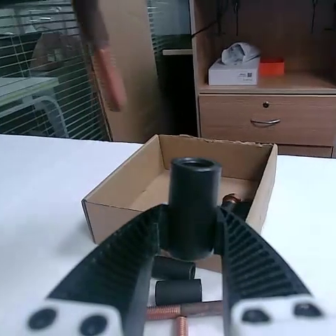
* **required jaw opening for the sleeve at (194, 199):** 2cm
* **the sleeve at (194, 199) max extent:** 4cm
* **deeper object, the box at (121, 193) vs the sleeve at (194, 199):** the box
